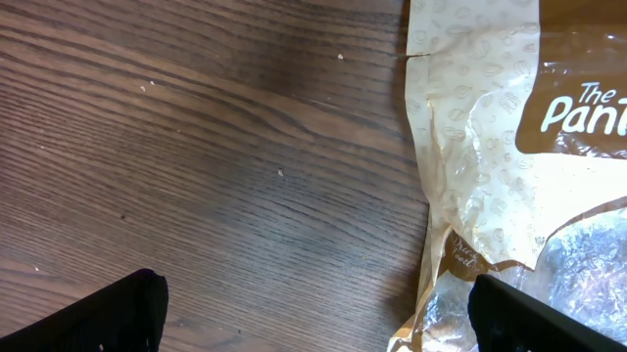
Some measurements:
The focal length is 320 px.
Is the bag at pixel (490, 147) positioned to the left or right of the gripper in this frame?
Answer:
right
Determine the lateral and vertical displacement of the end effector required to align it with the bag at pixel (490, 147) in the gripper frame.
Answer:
right: 6.7 centimeters / up: 3.0 centimeters
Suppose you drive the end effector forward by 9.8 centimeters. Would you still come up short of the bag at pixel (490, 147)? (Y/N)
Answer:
N
